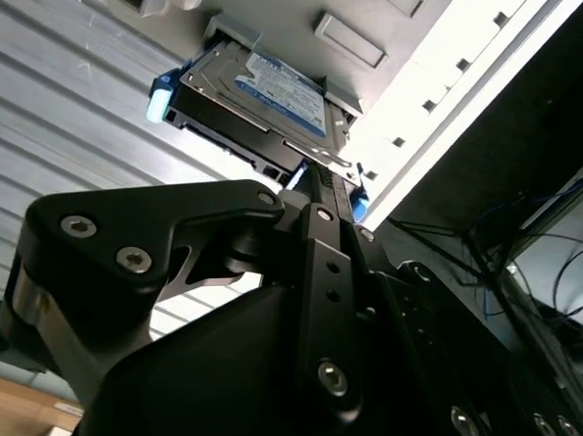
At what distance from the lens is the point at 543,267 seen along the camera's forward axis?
1.272 m

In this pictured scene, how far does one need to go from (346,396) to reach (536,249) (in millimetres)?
1401

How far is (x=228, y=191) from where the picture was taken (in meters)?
0.108

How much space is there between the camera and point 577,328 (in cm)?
140.3

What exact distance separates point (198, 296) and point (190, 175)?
0.507ft

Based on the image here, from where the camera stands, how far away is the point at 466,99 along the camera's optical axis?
1.052 feet

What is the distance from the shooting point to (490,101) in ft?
1.048

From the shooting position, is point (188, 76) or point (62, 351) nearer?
point (62, 351)

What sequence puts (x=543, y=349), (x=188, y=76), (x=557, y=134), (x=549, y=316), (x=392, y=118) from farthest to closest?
1. (x=549, y=316)
2. (x=557, y=134)
3. (x=543, y=349)
4. (x=392, y=118)
5. (x=188, y=76)

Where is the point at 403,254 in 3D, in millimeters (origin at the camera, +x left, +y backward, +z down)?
(-397, -1369, 128)

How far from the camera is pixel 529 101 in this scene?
1.069m

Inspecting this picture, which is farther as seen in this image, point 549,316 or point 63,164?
point 549,316

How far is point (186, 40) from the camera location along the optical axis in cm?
30.0

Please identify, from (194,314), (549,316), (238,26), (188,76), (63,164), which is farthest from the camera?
(549,316)

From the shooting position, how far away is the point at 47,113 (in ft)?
1.114

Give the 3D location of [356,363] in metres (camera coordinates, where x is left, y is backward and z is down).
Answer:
(-0.012, -0.070, 0.026)

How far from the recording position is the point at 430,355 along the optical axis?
3.08 inches

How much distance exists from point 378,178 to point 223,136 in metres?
0.213

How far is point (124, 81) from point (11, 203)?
0.188 m

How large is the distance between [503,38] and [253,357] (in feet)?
1.066

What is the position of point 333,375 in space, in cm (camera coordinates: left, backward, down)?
(-0.7, -6.6, 2.7)

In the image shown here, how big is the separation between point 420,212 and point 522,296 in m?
0.387

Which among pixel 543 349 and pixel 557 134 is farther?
pixel 557 134
